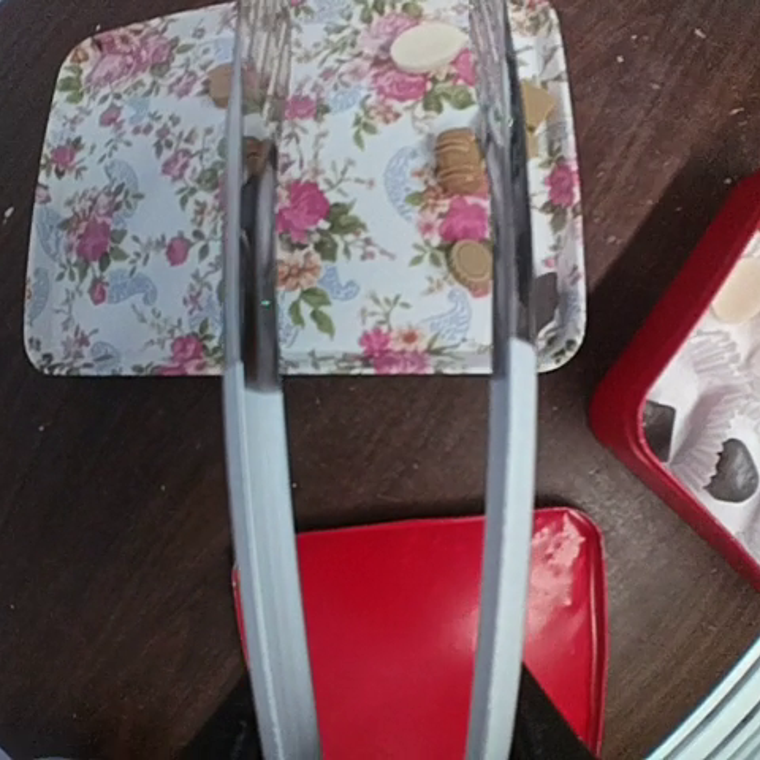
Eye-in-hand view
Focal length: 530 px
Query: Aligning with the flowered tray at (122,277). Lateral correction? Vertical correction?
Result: Left 5.6 in; up 1.5 in.
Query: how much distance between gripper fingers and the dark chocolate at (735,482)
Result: 8.5 in.
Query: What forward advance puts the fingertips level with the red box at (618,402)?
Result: 4.9 in.
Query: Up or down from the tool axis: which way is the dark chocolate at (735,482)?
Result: Down.
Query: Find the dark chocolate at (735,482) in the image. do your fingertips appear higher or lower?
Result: Lower.
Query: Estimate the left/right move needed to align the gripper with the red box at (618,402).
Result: Right 3.8 in.
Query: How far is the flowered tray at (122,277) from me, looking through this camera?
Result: 10.3 in.
